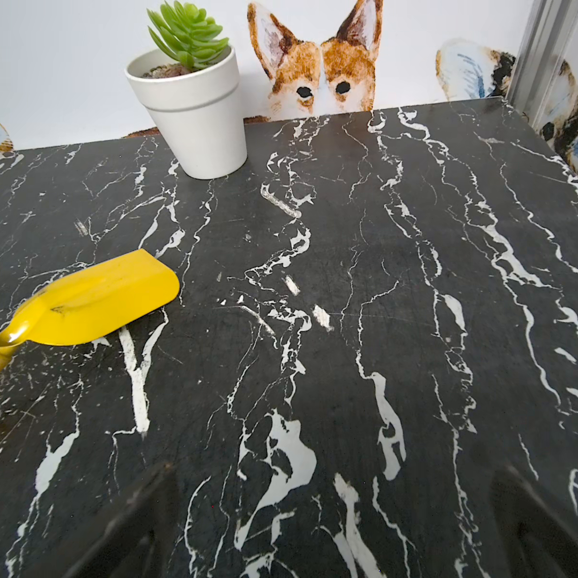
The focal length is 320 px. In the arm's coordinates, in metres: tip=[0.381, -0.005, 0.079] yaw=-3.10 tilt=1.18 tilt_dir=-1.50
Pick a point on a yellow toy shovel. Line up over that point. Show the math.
Yellow toy shovel: at (87, 299)
Where the gripper would land: (347, 517)
Gap right in the image ≈ -0.158 m
Gap up in the image ≈ 0.103 m
Image right, in the arm's axes = (cos(yaw), sin(yaw)) = (cos(-3.10), sin(-3.10)) = (-0.999, -0.042)
Image up, in the arm's axes = (-sin(yaw), cos(yaw)) = (0.042, -0.999)
Move = gap right · image right + gap up · image up = -0.158 · (-0.999, -0.042) + 0.103 · (0.042, -0.999) = (0.162, -0.096) m
Goal = tip + move = (0.381, -0.005) + (0.162, -0.096) = (0.543, -0.101) m
Distance to move = √(0.162² + (-0.096)²) = 0.188 m
Lined up before moving (within 0.02 m)? 0.188 ≥ 0.02, so no
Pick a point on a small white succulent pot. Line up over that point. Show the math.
Small white succulent pot: at (198, 119)
Where the gripper would land: (347, 517)
Gap right in the image ≈ -0.119 m
Gap up in the image ≈ 0.254 m
Image right, in the arm's axes = (cos(yaw), sin(yaw)) = (cos(-3.10), sin(-3.10)) = (-0.999, -0.042)
Image up, in the arm's axes = (-sin(yaw), cos(yaw)) = (0.042, -0.999)
Move = gap right · image right + gap up · image up = -0.119 · (-0.999, -0.042) + 0.254 · (0.042, -0.999) = (0.130, -0.249) m
Goal = tip + move = (0.381, -0.005) + (0.130, -0.249) = (0.511, -0.254) m
Distance to move = √(0.130² + (-0.249)²) = 0.281 m
Lined up before moving (within 0.02 m)? 0.281 ≥ 0.02, so no
